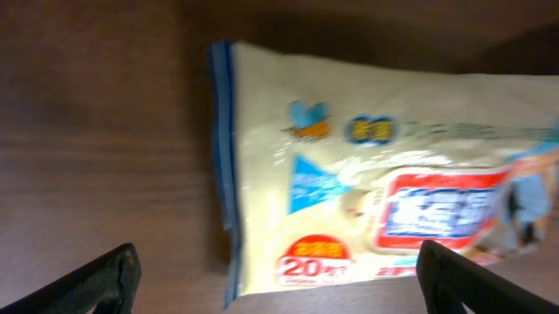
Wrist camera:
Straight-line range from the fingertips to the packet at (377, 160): 58 mm.
